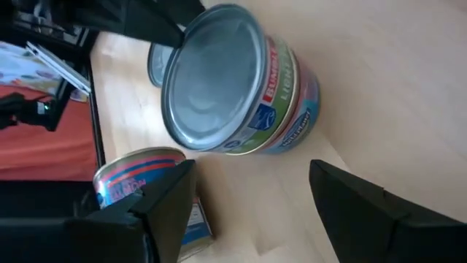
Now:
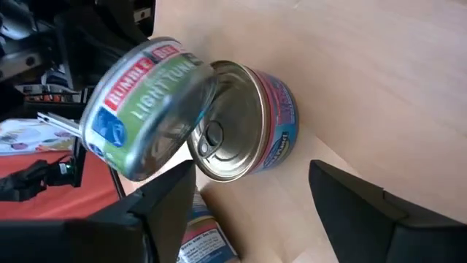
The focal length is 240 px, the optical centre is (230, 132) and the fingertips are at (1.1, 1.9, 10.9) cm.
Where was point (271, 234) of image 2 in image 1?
[252, 220]
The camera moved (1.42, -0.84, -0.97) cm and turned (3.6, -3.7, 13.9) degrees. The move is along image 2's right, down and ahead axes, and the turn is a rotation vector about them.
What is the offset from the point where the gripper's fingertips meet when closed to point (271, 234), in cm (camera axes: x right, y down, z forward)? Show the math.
Match in image 1: (252, 220)
Lens distortion: small
Corrected for the turn = (252, 220) rotated by (-3.6, 3.7, -13.9) degrees = (292, 228)
Parallax in x = 292 - 271 = 21 px
Pixels from centre = 292 - 230 = 62 px
Depth = (focal length · move right - pixels from centre · move ahead) / parallax = (240 · 1.42 - 62 · (-0.97)) / 21 = (340.8 - (-60.14)) / 21 = 400.94 / 21 = 19.1 cm
Right of the camera = (x - centre x) · depth / focal length = (271 - 230) · 19.1 / 240 = 3.3 cm
Down from the camera = (y - centre y) · depth / focal length = (234 - 132) · 19.1 / 240 = 8.1 cm
From the fingertips = (right, down, depth) - fingertips = (3.3, 8.1, 19.1) - (1.1, 1.9, 10.9) = (2.2, 6.2, 8.2) cm
Would closing now pinch that exact spot? no
